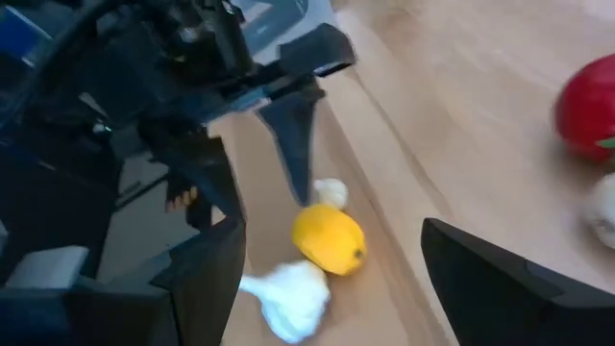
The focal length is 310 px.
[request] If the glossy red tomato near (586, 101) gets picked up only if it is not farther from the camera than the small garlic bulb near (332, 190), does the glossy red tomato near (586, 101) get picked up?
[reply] yes
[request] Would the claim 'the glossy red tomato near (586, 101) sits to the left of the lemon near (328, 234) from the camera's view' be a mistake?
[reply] yes
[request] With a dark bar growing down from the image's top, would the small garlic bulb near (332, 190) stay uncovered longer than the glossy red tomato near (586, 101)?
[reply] yes
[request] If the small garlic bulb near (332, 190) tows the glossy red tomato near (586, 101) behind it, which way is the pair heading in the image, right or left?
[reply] left
